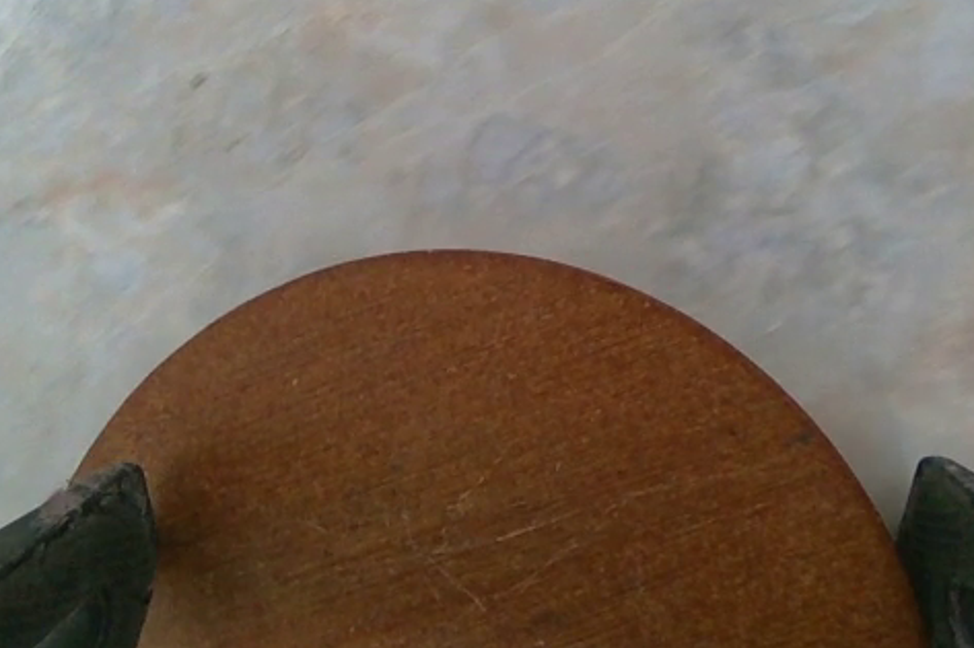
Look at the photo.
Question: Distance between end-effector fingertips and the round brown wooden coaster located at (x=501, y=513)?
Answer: approx. 0.3 in

